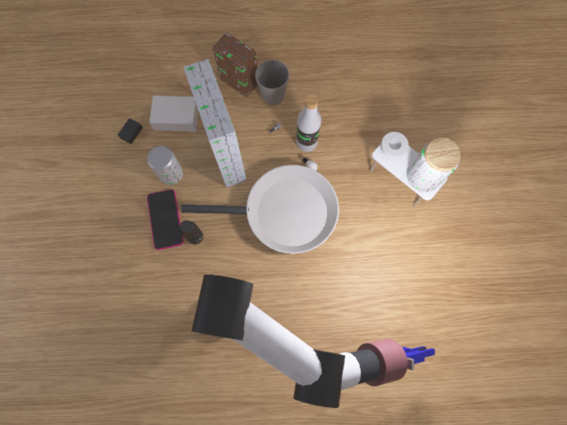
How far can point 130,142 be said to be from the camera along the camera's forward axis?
4.086 feet

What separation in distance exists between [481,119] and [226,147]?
76.1 cm

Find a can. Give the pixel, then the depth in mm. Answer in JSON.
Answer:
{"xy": [165, 165], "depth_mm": 1109}

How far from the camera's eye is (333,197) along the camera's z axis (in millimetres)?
1175

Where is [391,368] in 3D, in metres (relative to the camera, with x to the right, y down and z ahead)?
(0.200, 0.290, 0.828)

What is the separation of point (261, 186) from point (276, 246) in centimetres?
17.0

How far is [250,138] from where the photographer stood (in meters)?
1.261

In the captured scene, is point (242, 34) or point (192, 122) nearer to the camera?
point (192, 122)

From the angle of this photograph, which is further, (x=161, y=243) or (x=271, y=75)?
(x=271, y=75)

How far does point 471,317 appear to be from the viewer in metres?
1.128

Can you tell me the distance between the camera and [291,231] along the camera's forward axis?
1184mm

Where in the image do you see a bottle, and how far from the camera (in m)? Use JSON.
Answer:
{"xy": [191, 232], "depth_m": 1.088}

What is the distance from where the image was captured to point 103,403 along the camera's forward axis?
1073mm

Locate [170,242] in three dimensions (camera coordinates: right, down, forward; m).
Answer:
(-0.297, 0.078, 1.172)

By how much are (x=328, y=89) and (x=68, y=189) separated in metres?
0.780

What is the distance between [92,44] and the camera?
4.411 ft

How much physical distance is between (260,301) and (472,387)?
0.558 m

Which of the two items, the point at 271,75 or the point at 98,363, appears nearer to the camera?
the point at 98,363

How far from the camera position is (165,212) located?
1193 mm
